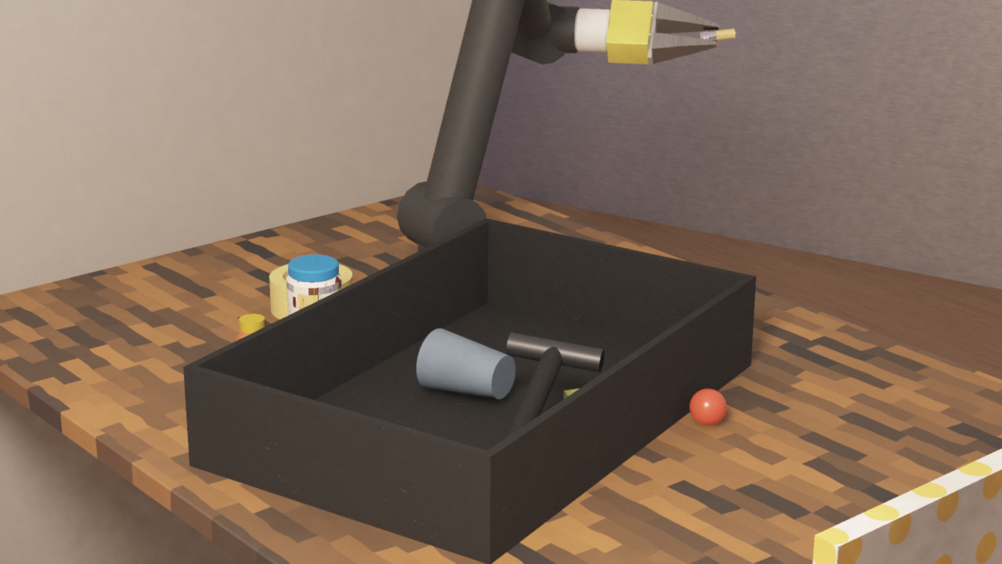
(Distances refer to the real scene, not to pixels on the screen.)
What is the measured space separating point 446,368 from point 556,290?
0.304 meters

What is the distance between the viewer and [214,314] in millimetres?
2451

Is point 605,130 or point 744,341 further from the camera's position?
point 605,130

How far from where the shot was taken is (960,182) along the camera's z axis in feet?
14.178

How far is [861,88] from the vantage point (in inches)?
172.47

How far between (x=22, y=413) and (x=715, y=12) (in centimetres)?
243.4

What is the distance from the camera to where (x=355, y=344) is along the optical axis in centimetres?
223.9

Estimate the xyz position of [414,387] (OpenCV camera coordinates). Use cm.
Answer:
(-10.5, 12.8, 222.4)

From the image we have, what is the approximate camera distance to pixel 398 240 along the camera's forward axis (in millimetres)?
2732

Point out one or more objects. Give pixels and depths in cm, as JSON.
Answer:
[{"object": "ball", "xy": [708, 406], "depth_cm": 210.8}]

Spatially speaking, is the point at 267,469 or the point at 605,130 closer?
the point at 267,469

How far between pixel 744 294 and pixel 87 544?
1.105m

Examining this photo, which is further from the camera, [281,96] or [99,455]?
[281,96]

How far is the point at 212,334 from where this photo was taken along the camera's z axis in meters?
2.384

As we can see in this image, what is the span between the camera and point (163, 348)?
7.676 feet

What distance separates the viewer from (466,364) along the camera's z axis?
2152 mm

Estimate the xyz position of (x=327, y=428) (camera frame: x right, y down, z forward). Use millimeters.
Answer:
(-180, 152, 1895)

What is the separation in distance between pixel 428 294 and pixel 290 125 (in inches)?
20.42
